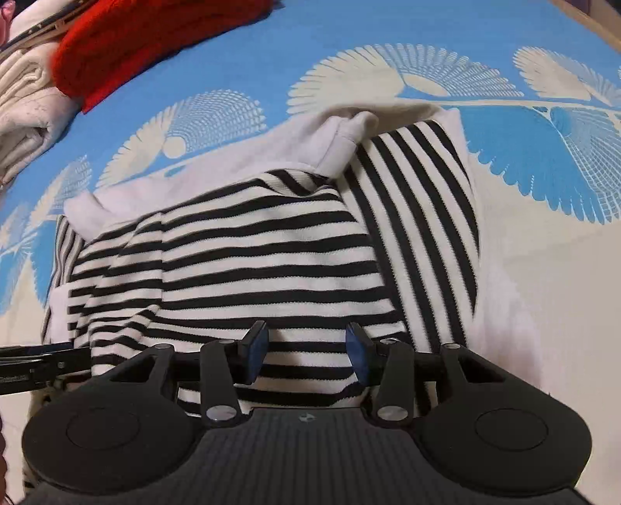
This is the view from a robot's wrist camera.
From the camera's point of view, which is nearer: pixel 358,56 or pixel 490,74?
Pixel 490,74.
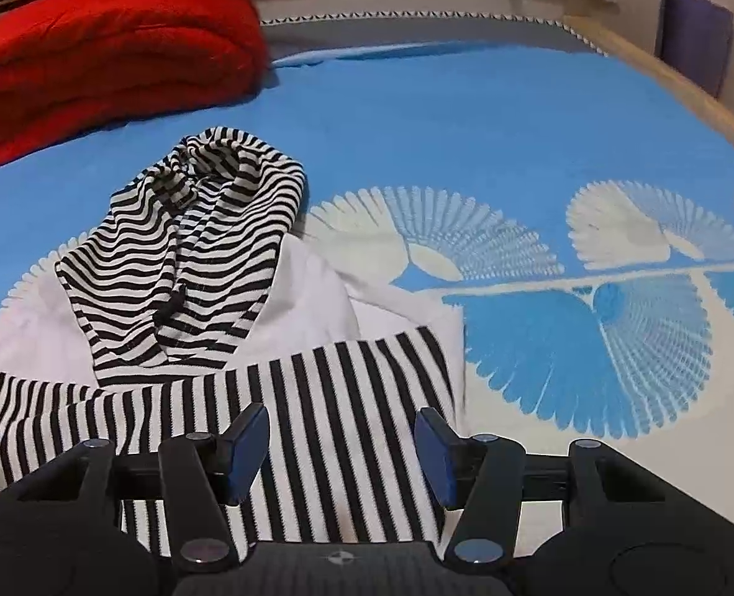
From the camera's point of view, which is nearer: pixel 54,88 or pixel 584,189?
Pixel 584,189.
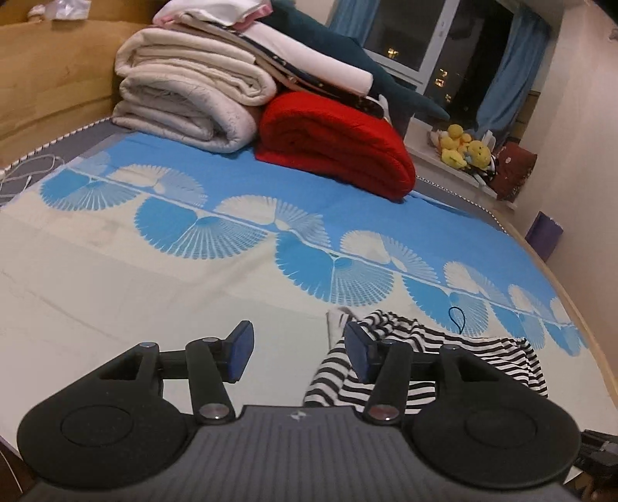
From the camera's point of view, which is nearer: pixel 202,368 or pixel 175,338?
Pixel 202,368.
